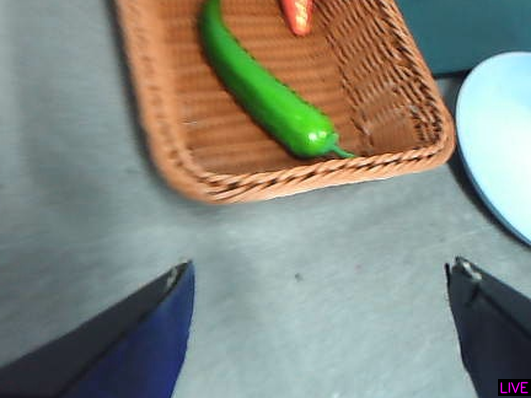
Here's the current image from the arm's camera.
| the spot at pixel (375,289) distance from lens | 36.0 cm. |
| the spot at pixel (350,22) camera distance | 41.5 cm. |
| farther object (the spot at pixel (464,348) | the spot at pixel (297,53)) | The spot at pixel (297,53). |
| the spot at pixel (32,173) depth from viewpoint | 33.9 cm. |
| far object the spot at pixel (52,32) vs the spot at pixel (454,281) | The spot at pixel (52,32). |
